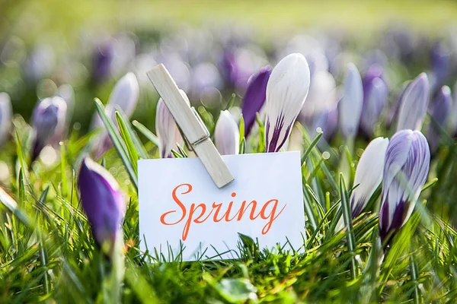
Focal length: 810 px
Seen from the camera, the white card lies at a depth of 42.2 centimeters.
Comparing the point at x=132, y=88 and the crocus flower at pixel x=402, y=179, the smaller distance from the camera belongs to the crocus flower at pixel x=402, y=179.
From the viewpoint of this photo, the green leaf at pixel x=348, y=223 is 40.5 centimeters away.
The distance between the camera and the wooden clothespin comes out to 41.6 centimeters.
The distance from the camera to the point at x=220, y=201 is 42.2 centimeters.
Relative to the camera, the point at x=263, y=225 sits at a depth of 42.1 centimeters.
The distance from the camera to the point at x=396, y=158 is 39.6 centimeters.
The straight-line distance between the crocus flower at pixel x=402, y=179 and the green leaf at pixel x=348, y=223 is 3.5 centimeters.
